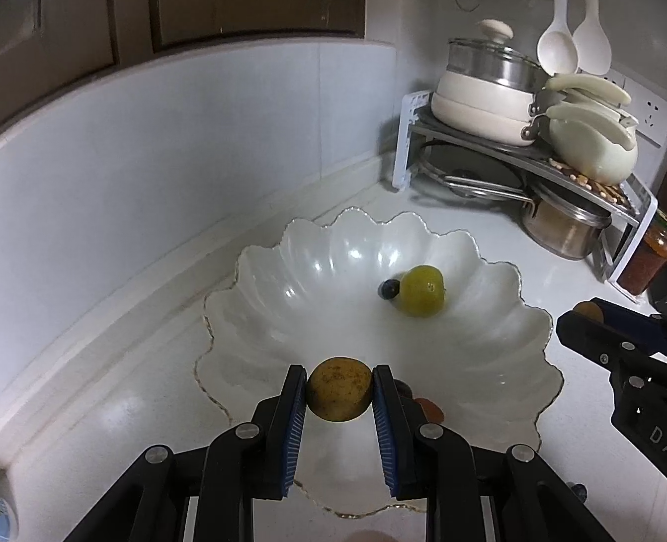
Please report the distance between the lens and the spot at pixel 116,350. 252 millimetres
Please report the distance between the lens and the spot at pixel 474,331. 268 millimetres
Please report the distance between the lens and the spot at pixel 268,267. 274 millimetres
